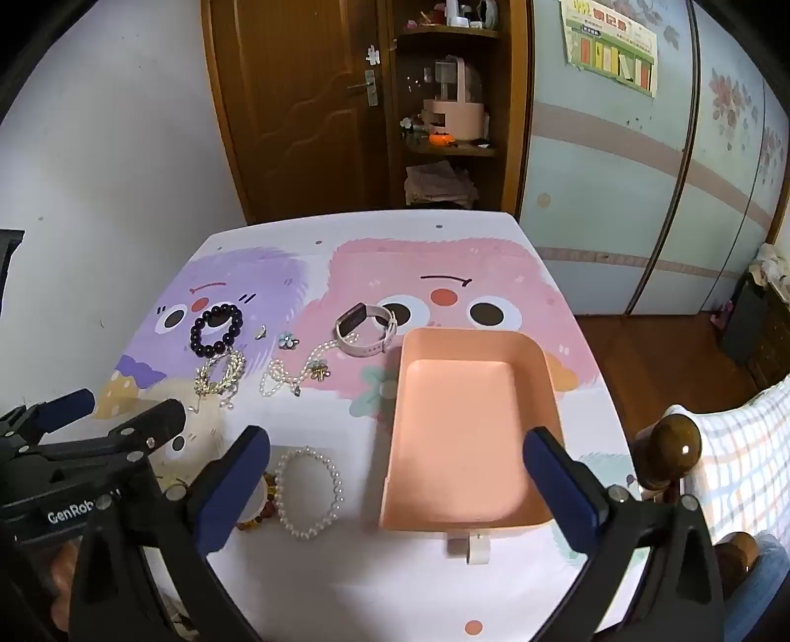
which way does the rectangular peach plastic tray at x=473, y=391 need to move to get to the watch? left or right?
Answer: Left.
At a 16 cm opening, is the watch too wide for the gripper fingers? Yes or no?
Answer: No.
